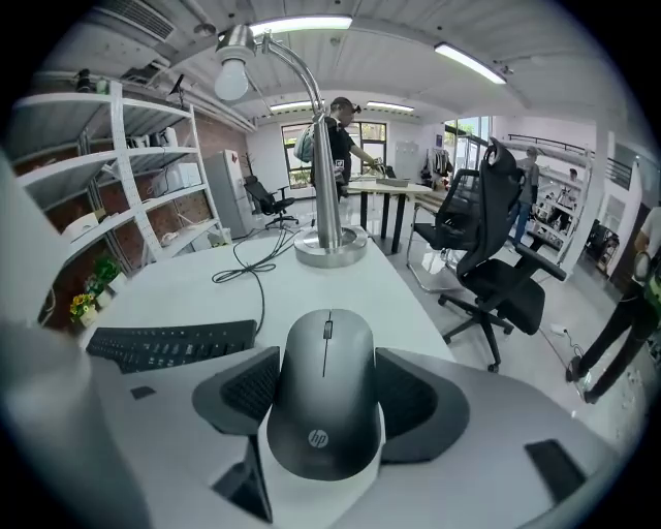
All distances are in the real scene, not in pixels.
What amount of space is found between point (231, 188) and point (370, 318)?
9.561 ft

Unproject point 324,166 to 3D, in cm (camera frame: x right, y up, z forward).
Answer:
(-0.6, 16.2, 21.9)

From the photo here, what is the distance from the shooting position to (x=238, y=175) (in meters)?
2.27

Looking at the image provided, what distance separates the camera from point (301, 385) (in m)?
0.07

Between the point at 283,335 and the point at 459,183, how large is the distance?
1.14m

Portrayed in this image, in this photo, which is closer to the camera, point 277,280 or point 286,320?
point 286,320

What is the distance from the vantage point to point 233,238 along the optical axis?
2.63 m

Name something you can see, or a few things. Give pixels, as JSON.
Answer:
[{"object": "grey mouse", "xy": [321, 413]}]

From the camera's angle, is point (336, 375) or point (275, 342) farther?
point (275, 342)

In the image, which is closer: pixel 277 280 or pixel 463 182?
pixel 277 280

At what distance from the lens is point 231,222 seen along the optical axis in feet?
8.09

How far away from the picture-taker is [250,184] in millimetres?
2510

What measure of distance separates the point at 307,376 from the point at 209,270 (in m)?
0.38

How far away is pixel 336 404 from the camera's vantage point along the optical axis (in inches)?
2.60

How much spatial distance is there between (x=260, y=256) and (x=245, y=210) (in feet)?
9.41

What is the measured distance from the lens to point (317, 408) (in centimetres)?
6.5

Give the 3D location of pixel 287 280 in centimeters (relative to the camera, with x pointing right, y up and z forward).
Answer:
(-7.5, -1.9, 27.9)

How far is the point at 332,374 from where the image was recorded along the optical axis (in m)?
0.08
